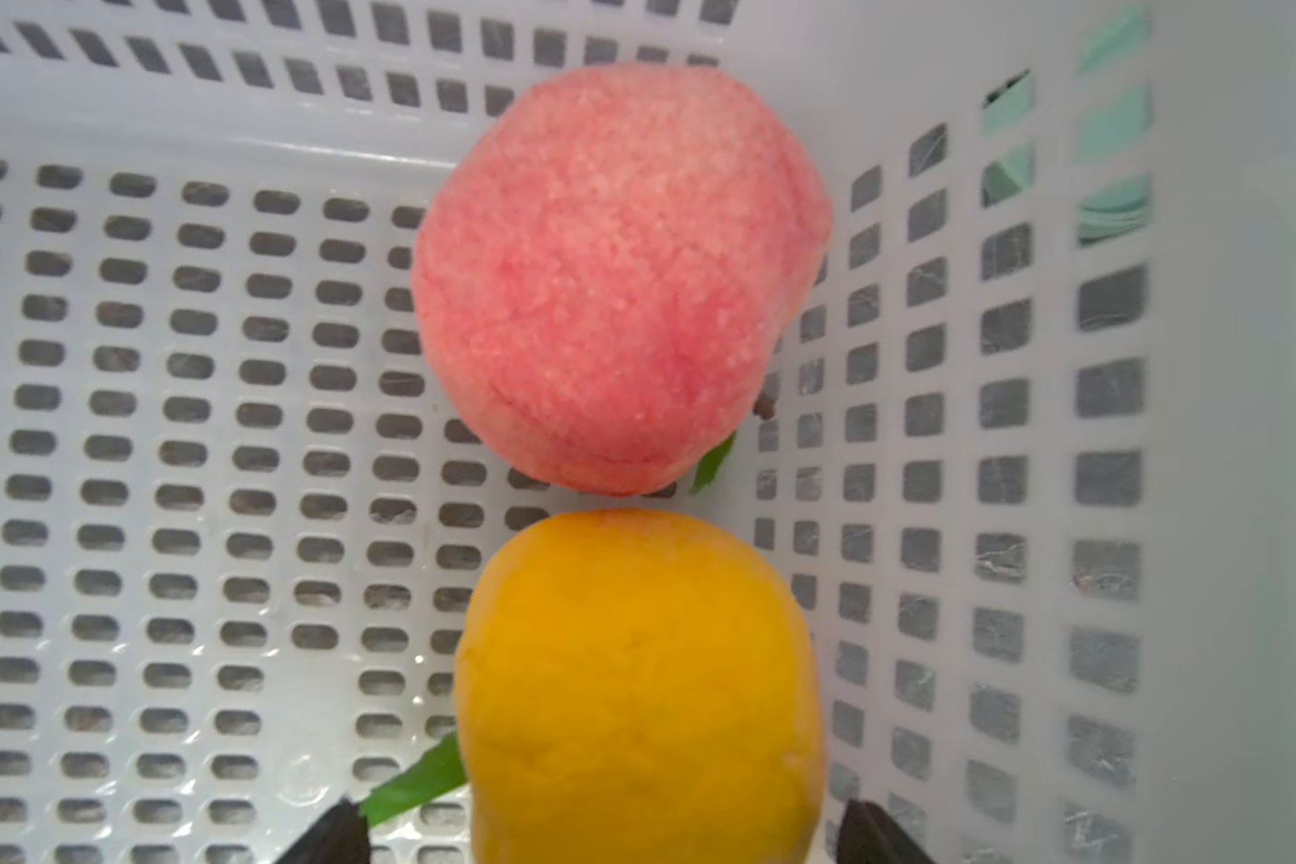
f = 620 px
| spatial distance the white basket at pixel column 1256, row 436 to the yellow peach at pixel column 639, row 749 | 0.078 m |
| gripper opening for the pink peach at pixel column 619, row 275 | 0.057 m |
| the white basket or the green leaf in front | the white basket |
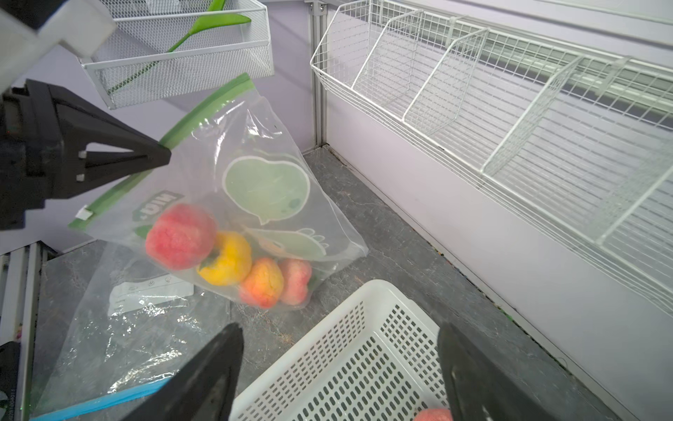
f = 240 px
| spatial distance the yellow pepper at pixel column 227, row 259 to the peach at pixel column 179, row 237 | 0.062 m |
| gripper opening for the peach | 0.064 m |
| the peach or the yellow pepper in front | the peach |
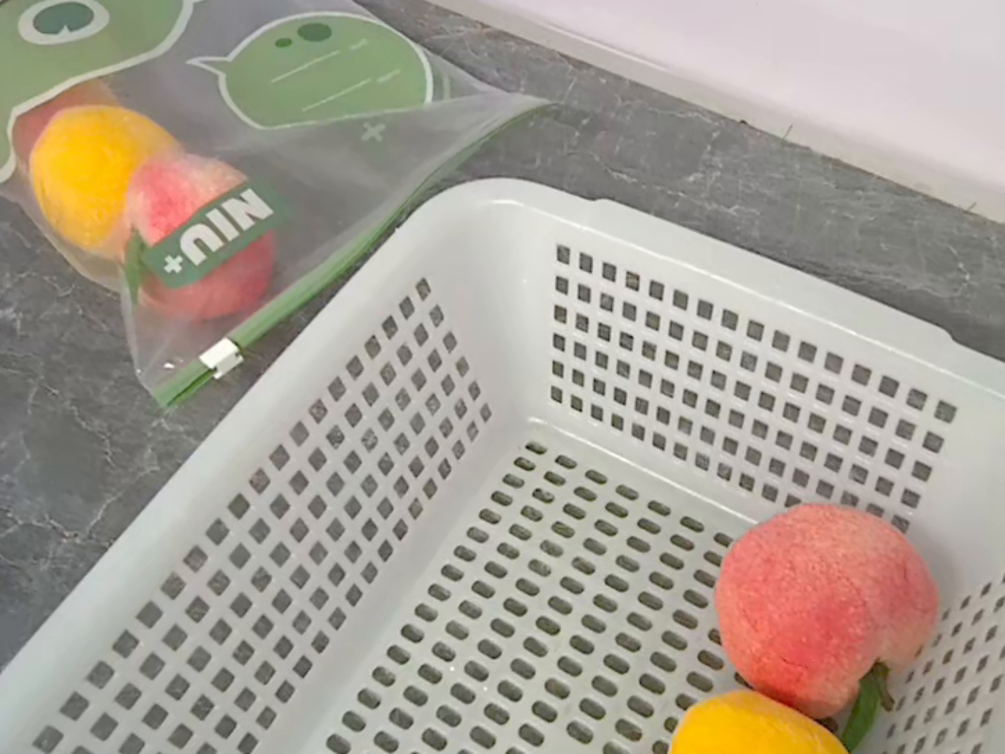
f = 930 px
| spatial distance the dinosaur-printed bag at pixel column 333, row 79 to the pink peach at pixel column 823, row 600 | 0.390 m |
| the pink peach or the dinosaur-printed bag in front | the pink peach |
